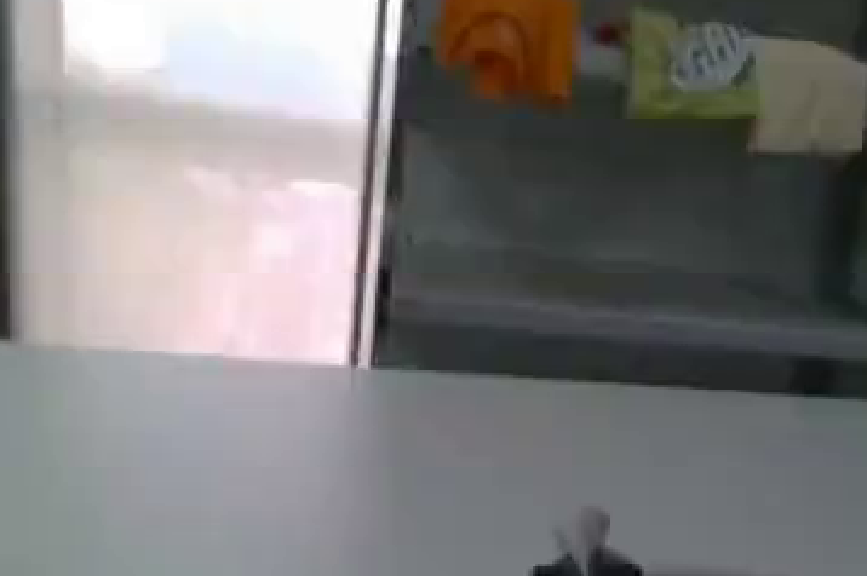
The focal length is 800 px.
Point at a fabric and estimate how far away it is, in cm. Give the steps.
Pixel: (509, 27)
Endpoints: (436, 35), (574, 41)
Span in the image = sqrt((574 - 436)^2 + (41 - 35)^2) = 138 px
Actual span: about 18.1 cm
Distance from the camera = focal length * actual span / span in the image = 800 * 18.1 / 138 = 104.9 cm
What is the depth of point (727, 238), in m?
1.608
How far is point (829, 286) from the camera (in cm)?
163.4
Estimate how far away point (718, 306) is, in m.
1.344
